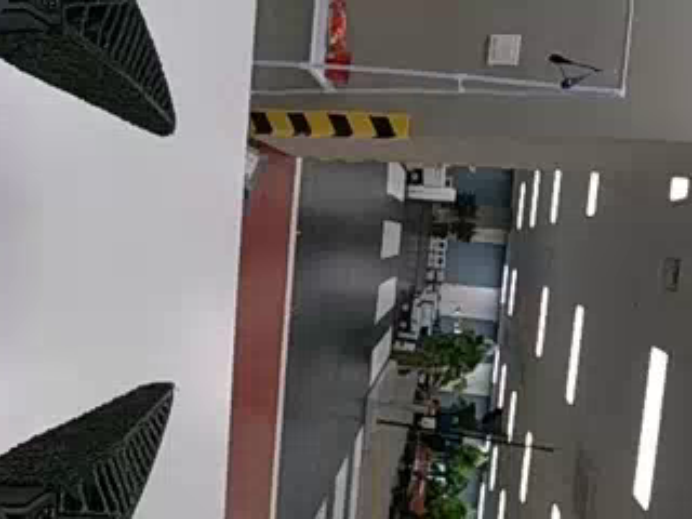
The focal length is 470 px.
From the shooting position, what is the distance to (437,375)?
8940 mm

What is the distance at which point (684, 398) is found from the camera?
3.16 m

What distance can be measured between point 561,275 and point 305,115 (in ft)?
21.09

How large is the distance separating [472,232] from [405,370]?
512.0 centimetres

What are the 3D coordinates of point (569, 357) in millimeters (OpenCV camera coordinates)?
(3119, 1373, 6392)

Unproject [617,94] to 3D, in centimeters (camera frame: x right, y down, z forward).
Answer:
(94.1, -57.4, 157.5)

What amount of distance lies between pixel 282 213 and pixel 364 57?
4.079 feet

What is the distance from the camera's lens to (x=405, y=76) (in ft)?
6.40

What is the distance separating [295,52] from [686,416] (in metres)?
3.42

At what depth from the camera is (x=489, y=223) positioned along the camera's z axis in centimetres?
1264.6

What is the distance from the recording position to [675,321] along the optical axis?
3.38 m

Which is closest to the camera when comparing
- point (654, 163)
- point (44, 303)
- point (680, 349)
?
point (44, 303)

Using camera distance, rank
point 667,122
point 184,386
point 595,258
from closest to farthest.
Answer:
1. point 184,386
2. point 667,122
3. point 595,258

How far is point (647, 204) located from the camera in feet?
13.59

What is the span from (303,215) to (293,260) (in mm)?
370

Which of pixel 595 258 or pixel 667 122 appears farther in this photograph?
pixel 595 258

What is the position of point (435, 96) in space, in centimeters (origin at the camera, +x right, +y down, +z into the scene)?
(37.8, -68.6, 194.8)

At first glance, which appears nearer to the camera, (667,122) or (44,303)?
(44,303)

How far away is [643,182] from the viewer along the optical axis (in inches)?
169.47

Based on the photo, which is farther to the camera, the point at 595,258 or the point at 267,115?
the point at 595,258

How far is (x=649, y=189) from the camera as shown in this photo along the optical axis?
13.568ft

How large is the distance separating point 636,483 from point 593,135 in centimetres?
326.0

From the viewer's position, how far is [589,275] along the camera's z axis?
5.82 metres
